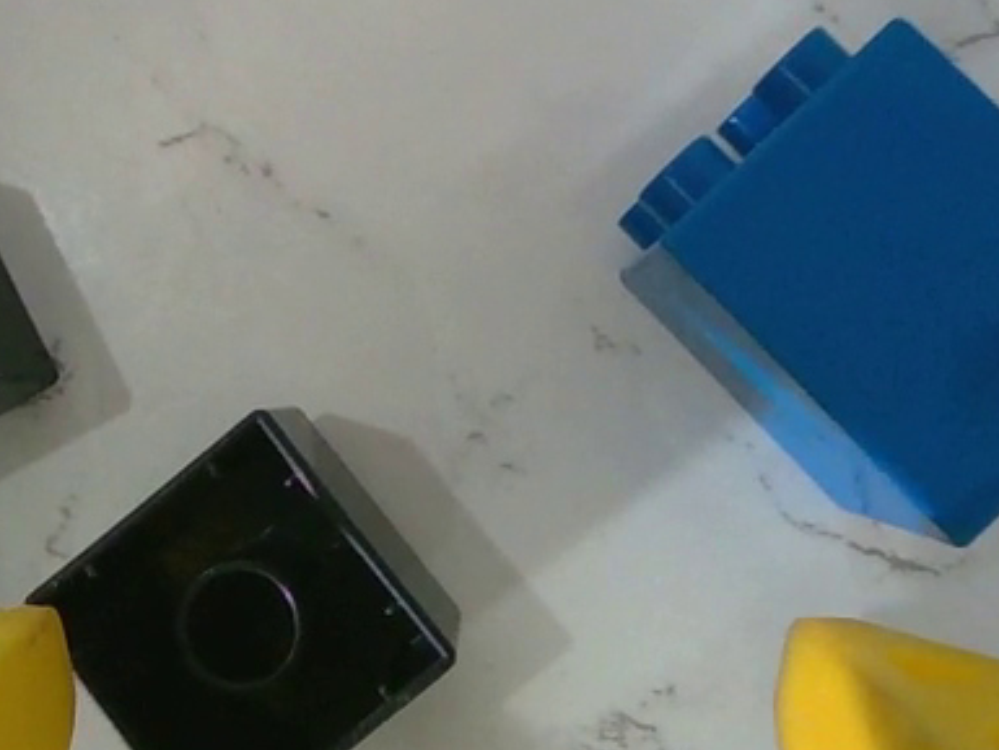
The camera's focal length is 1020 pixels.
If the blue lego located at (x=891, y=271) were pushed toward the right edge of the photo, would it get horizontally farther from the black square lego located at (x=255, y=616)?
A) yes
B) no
A
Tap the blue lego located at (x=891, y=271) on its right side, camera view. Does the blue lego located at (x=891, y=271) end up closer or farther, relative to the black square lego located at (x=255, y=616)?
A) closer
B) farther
A
